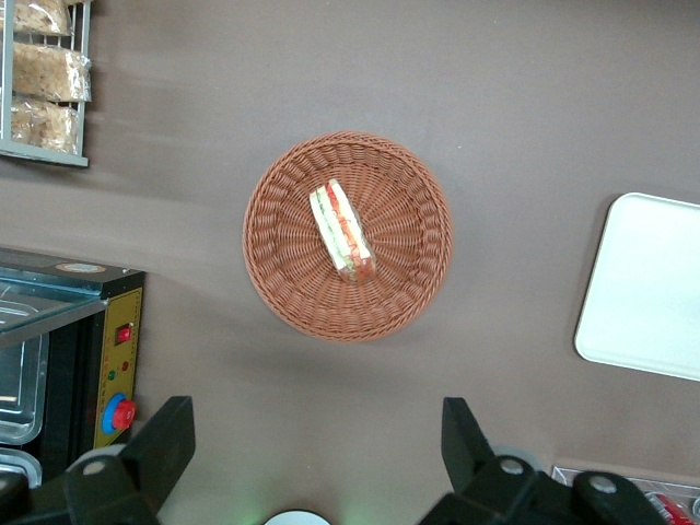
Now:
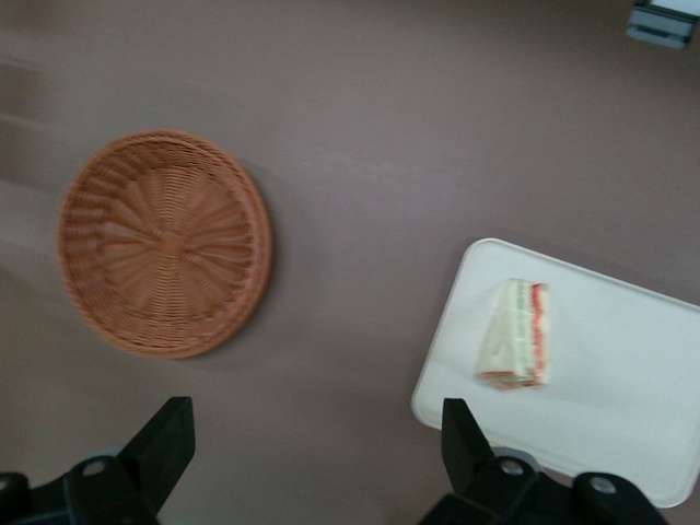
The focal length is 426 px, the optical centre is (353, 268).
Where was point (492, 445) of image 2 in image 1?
[648, 370]
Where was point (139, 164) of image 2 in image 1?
[308, 167]
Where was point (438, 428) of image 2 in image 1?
[600, 363]
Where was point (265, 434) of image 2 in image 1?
[448, 394]
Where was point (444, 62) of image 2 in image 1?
[579, 35]
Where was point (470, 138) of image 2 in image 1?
[608, 103]
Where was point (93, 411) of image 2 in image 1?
[285, 400]
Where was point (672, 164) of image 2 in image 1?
out of view
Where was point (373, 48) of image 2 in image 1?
[512, 29]
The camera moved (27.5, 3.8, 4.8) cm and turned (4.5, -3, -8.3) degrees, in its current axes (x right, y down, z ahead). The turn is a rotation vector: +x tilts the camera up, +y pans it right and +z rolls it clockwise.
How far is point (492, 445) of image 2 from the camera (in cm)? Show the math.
Same point in image 1: (648, 370)
Lens distortion: small
With the camera's turn undone = (648, 370) rotated by (-4.5, 3, 8.3) degrees = (669, 457)
Parallax in x = 669 − 492 = 177 px
Pixels from centre = 669 − 353 = 316 px
Depth = (focal length × move right − pixels from centre × move ahead) ÷ parallax = (426 × 27.5 − 316 × 4.8) ÷ 177 = (11715 − 1516.8) ÷ 177 = 10198.2 ÷ 177 = 57.6 cm
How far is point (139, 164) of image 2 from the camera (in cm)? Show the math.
Same point in image 1: (308, 167)
Lens distortion: small
With the camera's turn undone = (308, 167) rotated by (-4.5, 3, 8.3) degrees = (343, 198)
Parallax in x = 343 − 139 = 204 px
Pixels from centre = 343 − 353 = -10 px
Depth = (focal length × move right − pixels from centre × move ahead) ÷ parallax = (426 × 27.5 − (-10) × 4.8) ÷ 204 = (11715 − (-48)) ÷ 204 = 11763 ÷ 204 = 57.7 cm
